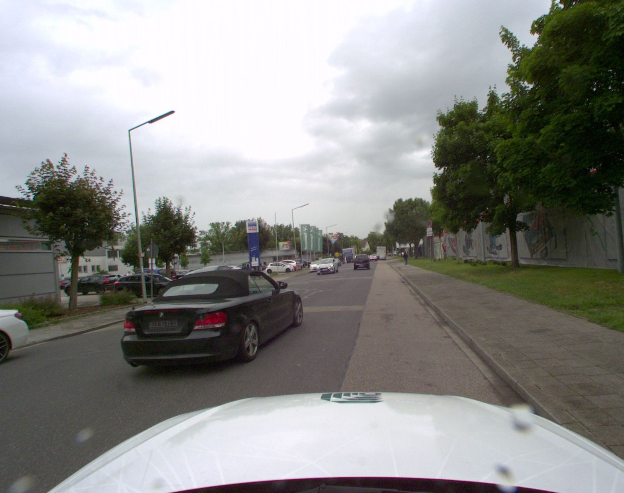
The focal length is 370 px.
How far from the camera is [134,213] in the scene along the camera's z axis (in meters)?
18.5

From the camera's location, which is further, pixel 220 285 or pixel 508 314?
pixel 508 314

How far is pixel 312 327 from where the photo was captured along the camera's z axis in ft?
25.9

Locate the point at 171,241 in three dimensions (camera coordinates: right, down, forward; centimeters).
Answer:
(-926, -35, 2615)

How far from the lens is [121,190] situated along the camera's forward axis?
1785cm

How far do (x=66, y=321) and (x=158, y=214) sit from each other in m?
13.9

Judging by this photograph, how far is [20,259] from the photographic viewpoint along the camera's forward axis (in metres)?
18.6

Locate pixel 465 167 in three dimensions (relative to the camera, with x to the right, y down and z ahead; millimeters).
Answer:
(7039, -3527, 16280)

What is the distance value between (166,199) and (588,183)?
25.5m

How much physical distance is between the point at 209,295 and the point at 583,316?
6324 millimetres

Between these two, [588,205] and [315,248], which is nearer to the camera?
[588,205]

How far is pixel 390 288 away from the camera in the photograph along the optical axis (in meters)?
16.3

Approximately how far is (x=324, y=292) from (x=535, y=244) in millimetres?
13112

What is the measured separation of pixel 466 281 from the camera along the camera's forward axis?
48.7 ft

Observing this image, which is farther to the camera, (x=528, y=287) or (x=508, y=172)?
(x=528, y=287)

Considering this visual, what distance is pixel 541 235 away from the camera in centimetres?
1909

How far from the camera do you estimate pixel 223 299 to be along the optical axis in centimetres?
534

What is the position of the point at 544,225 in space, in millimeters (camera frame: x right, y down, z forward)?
(12445, -1094, 18670)

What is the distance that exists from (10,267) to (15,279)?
0.60m

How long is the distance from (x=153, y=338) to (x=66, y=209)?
14.4 m

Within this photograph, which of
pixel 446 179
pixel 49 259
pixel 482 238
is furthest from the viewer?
pixel 482 238

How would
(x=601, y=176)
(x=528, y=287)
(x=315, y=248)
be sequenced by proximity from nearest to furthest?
(x=601, y=176) < (x=528, y=287) < (x=315, y=248)

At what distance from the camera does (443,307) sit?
9.05m
